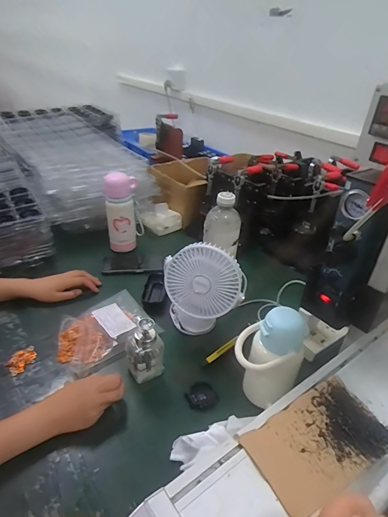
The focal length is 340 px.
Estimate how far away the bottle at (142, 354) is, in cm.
61.8
